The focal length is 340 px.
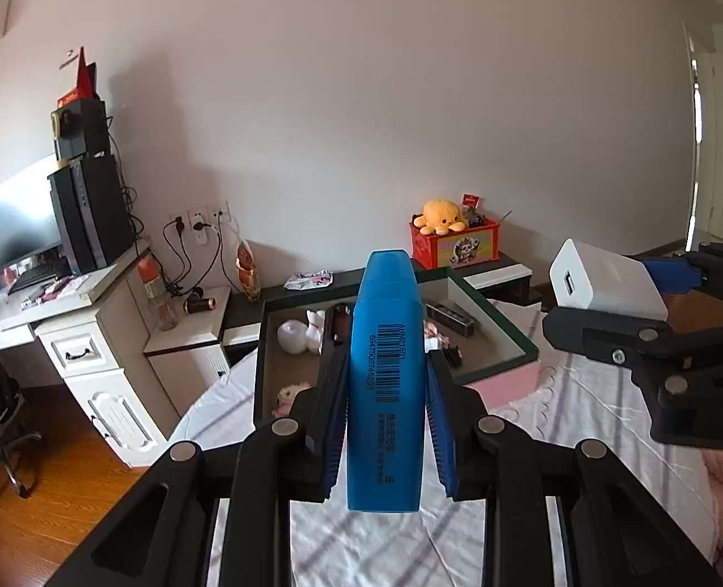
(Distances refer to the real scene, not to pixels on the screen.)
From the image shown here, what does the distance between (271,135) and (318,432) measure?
1304 mm

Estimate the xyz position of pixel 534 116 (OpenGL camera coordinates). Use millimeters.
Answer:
(834, 853, -1354)

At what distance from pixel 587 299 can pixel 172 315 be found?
4.137 ft

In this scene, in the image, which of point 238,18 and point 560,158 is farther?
point 560,158

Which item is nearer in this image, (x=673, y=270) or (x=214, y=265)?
(x=673, y=270)

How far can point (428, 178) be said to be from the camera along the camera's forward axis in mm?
1380

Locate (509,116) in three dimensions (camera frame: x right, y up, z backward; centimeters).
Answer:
(67.8, 81.6, -133.0)

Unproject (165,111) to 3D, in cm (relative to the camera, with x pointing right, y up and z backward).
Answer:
(-76.8, 67.8, -102.6)

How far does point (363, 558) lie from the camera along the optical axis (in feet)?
0.658

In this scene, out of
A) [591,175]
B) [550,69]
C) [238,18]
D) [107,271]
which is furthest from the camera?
[591,175]

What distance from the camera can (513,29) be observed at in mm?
1148

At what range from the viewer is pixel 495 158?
4.608ft

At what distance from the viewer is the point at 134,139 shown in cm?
103.4

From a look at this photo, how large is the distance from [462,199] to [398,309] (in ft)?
4.808

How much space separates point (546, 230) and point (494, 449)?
186.3cm

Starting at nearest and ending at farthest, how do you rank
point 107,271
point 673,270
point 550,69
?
1. point 673,270
2. point 107,271
3. point 550,69

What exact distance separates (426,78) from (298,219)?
793mm

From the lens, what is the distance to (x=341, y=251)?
1.426m

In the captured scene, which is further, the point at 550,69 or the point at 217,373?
the point at 550,69

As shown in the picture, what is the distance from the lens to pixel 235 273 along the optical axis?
134.7 cm

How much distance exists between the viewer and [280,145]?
1.196 meters

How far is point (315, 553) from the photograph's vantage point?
0.207 metres

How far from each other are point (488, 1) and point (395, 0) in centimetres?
47.3
